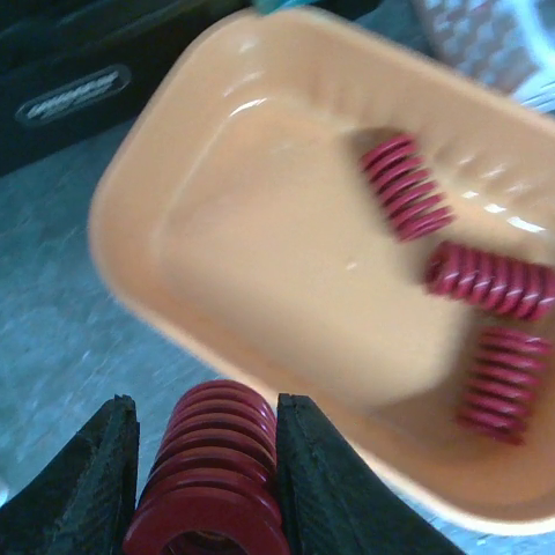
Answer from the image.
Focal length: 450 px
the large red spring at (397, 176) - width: 29mm.
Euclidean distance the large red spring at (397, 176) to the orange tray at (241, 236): 90mm.
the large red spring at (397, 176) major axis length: 53mm.
